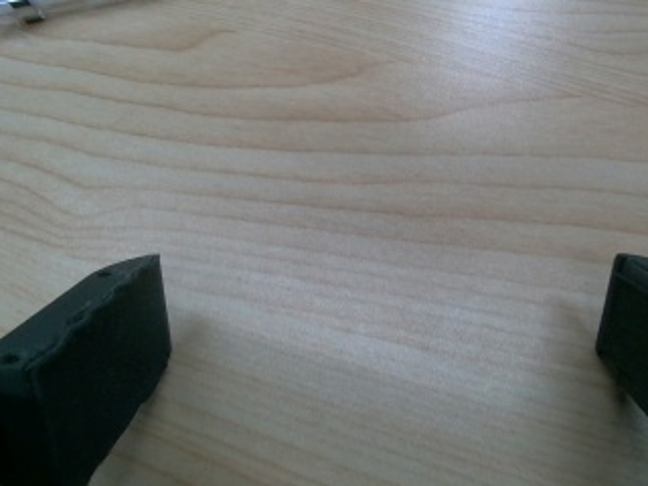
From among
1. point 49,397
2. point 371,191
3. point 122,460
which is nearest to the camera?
point 49,397

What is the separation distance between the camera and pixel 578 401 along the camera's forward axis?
0.306 ft

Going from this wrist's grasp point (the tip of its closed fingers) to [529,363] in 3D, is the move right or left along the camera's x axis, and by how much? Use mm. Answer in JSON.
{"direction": "right", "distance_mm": 32}

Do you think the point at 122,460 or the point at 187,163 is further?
the point at 187,163

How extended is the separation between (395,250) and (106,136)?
3.45 inches

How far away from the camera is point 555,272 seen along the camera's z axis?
10.5cm

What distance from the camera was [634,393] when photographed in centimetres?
7.6

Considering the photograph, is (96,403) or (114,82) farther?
(114,82)

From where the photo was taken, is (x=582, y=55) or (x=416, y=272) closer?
(x=416, y=272)

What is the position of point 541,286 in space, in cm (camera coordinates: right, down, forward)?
(5.3, 1.1, 10.4)

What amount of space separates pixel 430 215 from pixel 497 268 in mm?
21

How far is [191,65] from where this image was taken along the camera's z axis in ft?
0.455

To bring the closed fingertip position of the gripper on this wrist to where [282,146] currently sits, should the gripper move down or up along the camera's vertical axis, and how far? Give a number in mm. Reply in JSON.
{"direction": "up", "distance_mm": 35}

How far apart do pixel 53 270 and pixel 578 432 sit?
0.416ft

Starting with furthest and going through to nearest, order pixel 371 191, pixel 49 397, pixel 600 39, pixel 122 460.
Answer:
1. pixel 600 39
2. pixel 371 191
3. pixel 122 460
4. pixel 49 397

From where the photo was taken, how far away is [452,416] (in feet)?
0.305

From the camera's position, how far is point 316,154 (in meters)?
0.122

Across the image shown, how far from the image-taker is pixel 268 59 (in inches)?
5.45

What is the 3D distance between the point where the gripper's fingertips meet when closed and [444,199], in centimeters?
2.7

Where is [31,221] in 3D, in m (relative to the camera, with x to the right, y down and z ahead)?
(-0.075, -0.005, 0.116)

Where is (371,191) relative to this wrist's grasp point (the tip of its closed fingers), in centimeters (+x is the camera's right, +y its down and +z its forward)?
(-0.2, -2.2, 0.5)

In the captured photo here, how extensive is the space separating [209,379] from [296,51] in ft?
0.333

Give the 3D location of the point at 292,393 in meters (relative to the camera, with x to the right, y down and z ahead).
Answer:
(-0.007, 0.033, 0.096)

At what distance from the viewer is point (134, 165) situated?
0.122m

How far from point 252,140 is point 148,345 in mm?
65

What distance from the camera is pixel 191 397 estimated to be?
0.096m
